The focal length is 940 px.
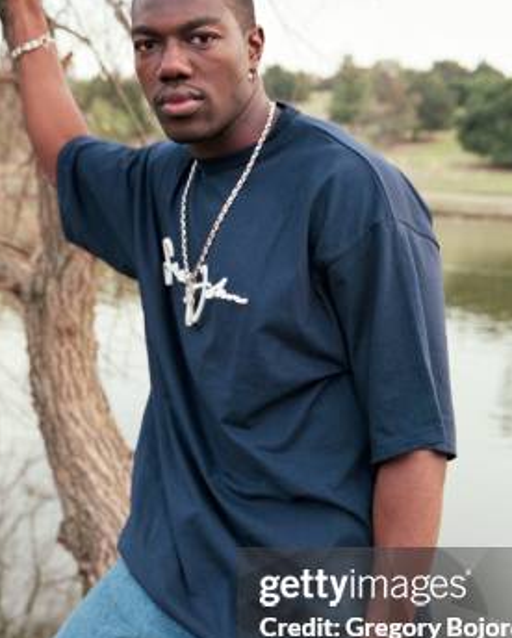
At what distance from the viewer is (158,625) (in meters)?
1.64

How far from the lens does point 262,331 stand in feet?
4.86

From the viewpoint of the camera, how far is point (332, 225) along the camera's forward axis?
1.41 meters

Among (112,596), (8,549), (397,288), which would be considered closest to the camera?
(397,288)

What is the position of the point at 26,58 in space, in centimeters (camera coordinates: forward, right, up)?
(196, -46, 52)

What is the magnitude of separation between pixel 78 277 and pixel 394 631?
99.0 inches

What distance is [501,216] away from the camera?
2076cm

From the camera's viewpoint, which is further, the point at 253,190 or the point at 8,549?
the point at 8,549

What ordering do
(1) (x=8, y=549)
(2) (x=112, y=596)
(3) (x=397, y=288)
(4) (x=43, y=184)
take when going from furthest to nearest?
(1) (x=8, y=549)
(4) (x=43, y=184)
(2) (x=112, y=596)
(3) (x=397, y=288)

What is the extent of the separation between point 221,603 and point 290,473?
0.27 metres

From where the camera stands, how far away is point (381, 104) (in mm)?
8397

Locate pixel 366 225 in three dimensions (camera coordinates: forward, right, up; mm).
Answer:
(1394, 161, 135)

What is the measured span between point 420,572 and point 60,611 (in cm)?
399

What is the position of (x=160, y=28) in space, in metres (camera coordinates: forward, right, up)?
(1.57, -0.15, 0.47)

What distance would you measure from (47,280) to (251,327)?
7.91 ft

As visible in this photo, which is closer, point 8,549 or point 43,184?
point 43,184

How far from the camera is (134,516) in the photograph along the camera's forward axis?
69.2 inches

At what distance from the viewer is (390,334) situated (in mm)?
1383

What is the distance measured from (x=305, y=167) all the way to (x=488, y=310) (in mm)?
11812

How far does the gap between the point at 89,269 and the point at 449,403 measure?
2.52 meters

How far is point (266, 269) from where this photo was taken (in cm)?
149

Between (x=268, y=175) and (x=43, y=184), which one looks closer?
(x=268, y=175)

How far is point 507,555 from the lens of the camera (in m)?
2.52
